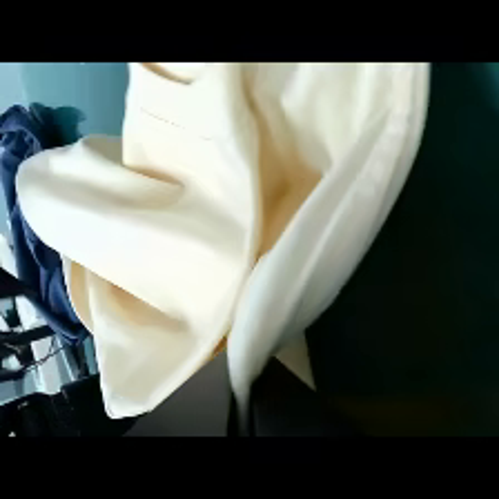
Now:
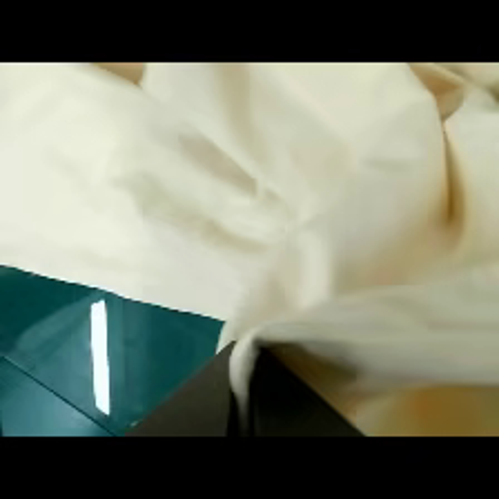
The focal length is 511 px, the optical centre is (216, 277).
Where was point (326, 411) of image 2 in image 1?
on the gripper
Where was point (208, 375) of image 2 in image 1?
on the gripper
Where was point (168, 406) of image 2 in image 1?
on the gripper
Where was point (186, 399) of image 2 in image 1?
on the gripper
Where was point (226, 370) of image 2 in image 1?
on the gripper
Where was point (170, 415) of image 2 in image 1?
on the gripper
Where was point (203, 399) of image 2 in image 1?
on the gripper
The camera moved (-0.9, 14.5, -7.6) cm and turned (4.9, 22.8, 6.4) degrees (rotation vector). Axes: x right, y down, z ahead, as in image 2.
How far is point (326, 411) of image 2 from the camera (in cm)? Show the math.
Same point in image 1: it moves with the camera, so can't triangulate
Depth: about 11.4 cm
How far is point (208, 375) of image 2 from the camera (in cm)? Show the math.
Same point in image 1: it moves with the camera, so can't triangulate
Depth: about 13.7 cm
